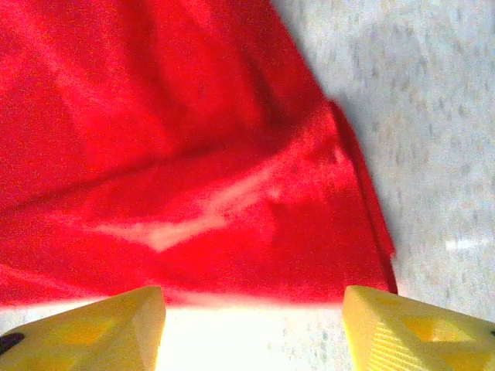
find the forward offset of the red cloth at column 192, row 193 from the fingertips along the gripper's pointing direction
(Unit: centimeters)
Something like 10.6 cm.

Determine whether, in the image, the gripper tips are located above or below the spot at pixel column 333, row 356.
In the image, the gripper tips are above the spot at pixel column 333, row 356.

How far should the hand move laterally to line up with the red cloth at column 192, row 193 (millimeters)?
Roughly 38 mm to the left.

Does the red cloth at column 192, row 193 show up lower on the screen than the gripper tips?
No.

